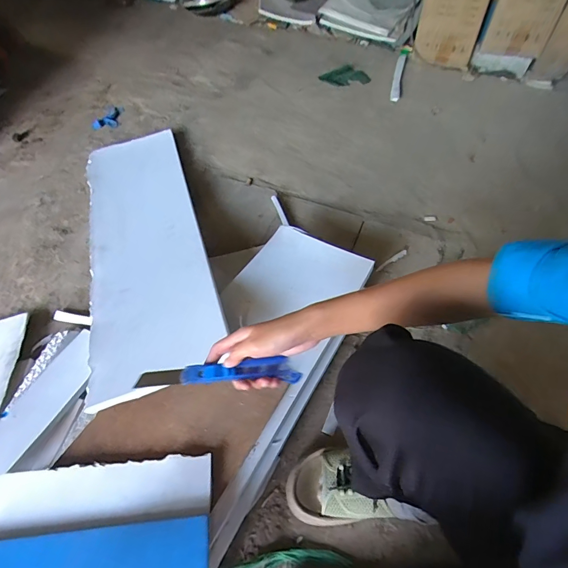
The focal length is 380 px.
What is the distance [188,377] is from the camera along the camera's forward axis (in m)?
0.43

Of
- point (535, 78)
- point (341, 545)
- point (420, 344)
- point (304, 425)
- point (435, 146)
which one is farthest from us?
point (535, 78)

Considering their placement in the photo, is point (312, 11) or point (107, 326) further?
point (312, 11)

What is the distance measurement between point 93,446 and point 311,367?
332mm

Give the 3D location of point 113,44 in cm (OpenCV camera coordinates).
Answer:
(-60.9, -85.9, 134.8)

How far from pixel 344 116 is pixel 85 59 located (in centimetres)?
90.4

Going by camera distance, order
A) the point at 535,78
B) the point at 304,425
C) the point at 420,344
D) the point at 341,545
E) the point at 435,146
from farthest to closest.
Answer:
the point at 535,78 → the point at 435,146 → the point at 304,425 → the point at 341,545 → the point at 420,344

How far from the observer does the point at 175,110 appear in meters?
1.16

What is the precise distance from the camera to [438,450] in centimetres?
27.1

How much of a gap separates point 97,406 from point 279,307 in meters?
0.34

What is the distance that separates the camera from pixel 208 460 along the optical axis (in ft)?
1.71

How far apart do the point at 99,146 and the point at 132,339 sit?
687 mm

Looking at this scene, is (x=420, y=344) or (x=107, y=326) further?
(x=107, y=326)

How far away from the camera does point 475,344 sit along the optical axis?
717 millimetres

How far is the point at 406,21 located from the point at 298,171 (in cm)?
102.2

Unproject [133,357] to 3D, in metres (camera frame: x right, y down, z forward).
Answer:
(-0.239, 0.117, 0.600)

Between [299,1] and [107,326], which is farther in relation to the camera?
[299,1]

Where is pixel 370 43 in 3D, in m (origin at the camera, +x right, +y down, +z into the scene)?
(0.352, -0.982, 1.537)

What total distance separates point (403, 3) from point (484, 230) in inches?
45.07

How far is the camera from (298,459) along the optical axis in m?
0.62

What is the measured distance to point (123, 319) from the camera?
0.66 meters

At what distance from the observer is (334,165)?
1059 millimetres

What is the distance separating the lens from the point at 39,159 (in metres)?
1.03
